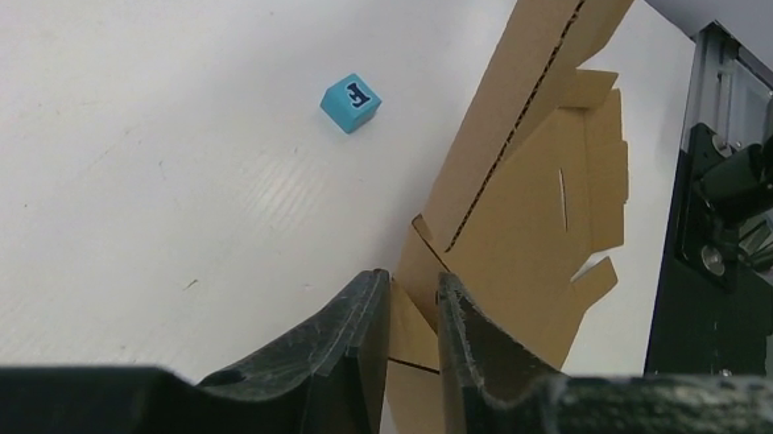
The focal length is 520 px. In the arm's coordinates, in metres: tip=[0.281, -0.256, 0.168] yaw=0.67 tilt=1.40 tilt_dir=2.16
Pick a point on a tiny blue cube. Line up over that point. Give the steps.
Tiny blue cube: pixel (350, 102)
Spot straight below the gripper: (292, 380)
Error right in the picture ~ 0.010 m
Error up in the picture ~ 0.181 m
Picture right, in the arm's axes = (cos(yaw), sin(yaw)) = (cos(0.67), sin(0.67)) = (0.784, 0.621)
Picture up, in the arm's axes = (-sin(yaw), cos(yaw)) = (-0.621, 0.784)
Move = error right * picture right + error up * picture up = 0.010 * (0.784, 0.621) + 0.181 * (-0.621, 0.784) = (-0.105, 0.148) m
Goal = tip + move = (0.281, -0.256) + (-0.105, 0.148) = (0.176, -0.108) m
Distance to move = sqrt((-0.105)**2 + 0.148**2) = 0.181 m
Lined up before the move (within 0.02 m)? 0.181 >= 0.02, so no
